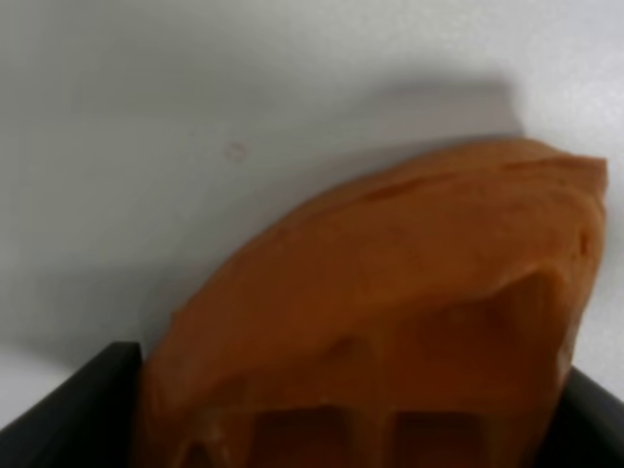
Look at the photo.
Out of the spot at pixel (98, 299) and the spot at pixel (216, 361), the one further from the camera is the spot at pixel (98, 299).
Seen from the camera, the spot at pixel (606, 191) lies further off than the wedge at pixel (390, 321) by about 22 mm.
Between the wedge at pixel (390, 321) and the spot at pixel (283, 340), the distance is 14 mm.
